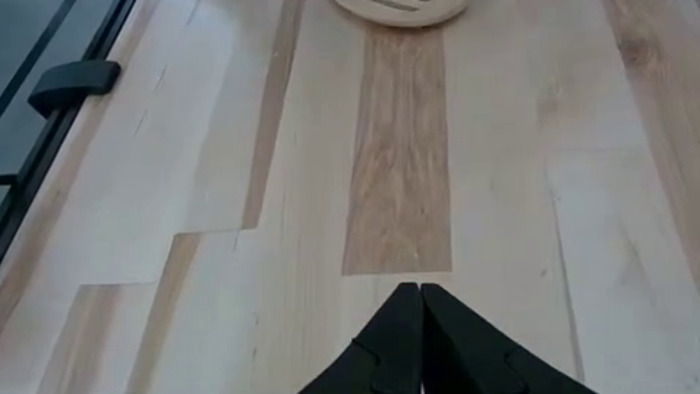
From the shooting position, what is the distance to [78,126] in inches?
12.03

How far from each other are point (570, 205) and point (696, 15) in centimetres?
13.6

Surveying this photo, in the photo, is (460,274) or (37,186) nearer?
(460,274)

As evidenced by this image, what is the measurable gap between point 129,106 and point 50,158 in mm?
55

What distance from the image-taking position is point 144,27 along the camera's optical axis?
13.99 inches

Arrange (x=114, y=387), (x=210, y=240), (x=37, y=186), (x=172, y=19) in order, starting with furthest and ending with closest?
1. (x=172, y=19)
2. (x=37, y=186)
3. (x=210, y=240)
4. (x=114, y=387)

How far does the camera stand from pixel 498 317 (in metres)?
0.175

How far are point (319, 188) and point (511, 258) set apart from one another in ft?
0.313

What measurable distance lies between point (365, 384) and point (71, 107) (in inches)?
12.93

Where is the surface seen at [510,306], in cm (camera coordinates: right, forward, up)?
(6.1, 17.6, -4.2)

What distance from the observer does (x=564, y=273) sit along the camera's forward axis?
17.9 cm

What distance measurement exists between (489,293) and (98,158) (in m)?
0.232

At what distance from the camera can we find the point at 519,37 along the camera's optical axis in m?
0.259

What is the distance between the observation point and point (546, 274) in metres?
0.180

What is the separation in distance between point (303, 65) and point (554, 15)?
0.144 meters

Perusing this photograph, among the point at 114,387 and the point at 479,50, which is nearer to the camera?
the point at 114,387

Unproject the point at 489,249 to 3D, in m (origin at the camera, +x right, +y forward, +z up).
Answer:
(0.057, 0.191, -0.022)

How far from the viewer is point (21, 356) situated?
8.60 inches

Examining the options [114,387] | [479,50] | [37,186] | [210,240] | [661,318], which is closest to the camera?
[661,318]

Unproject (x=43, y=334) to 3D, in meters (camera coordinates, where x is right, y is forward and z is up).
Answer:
(-0.141, 0.222, -0.063)

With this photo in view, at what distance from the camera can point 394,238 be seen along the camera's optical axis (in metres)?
0.206

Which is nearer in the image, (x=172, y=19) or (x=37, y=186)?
(x=37, y=186)

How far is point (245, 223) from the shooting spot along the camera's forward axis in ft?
0.756
